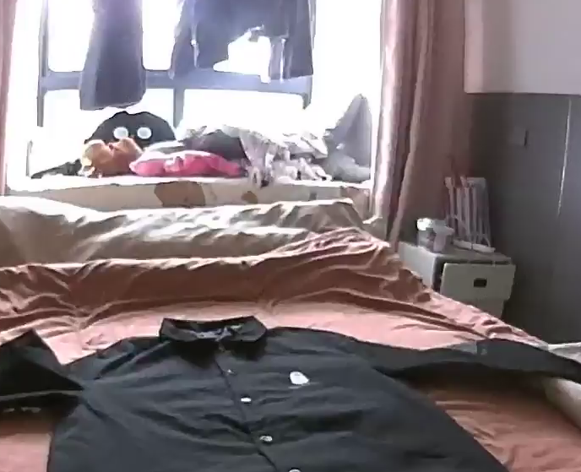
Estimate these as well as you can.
what is distance of the spot at pixel 55,13 to the camera
Answer:
213 cm.
Compare the depth of the spot at pixel 370,425 and the spot at pixel 342,377. Which is farther?
Answer:
The spot at pixel 342,377.
How far off is the spot at pixel 3,102 from whoever took this picture?
Answer:
164 cm.
At what distance from the camera does the spot at pixel 215,450 appear?
Answer:
54 cm.
From this vantage point, how far off is the spot at pixel 518,256?
Answer:
209 cm.
What depth would a depth sensor at the camera report for the spot at pixel 274,94?
Answer:
275 cm.
